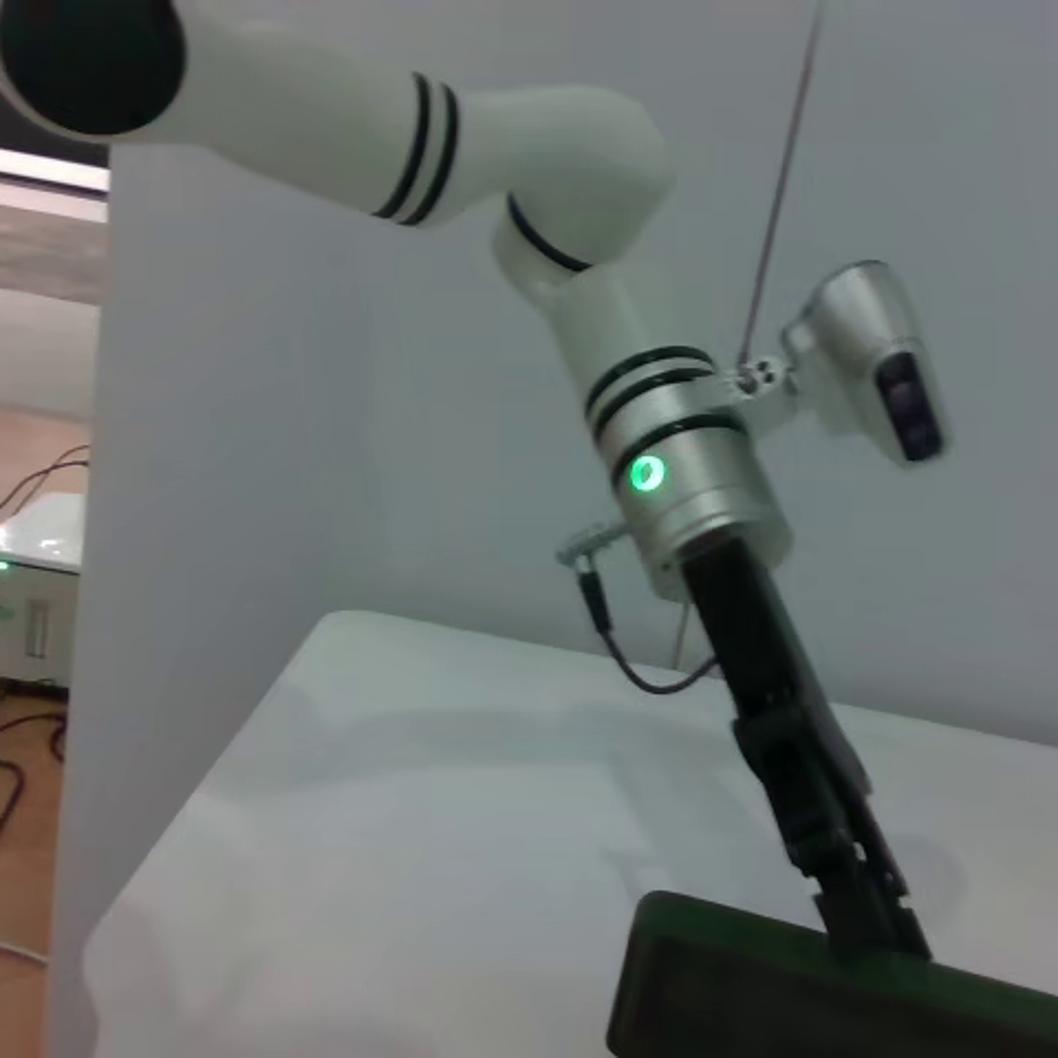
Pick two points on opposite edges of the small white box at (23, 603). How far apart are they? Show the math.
Physical size ≈ 32.3 cm
Opposite edges: (19, 679), (30, 503)
Size in pixels = √((30 − 19)² + (679 − 503)²) = 176 px
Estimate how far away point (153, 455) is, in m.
0.83
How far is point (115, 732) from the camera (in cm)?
89.5
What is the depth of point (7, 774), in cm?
204.4
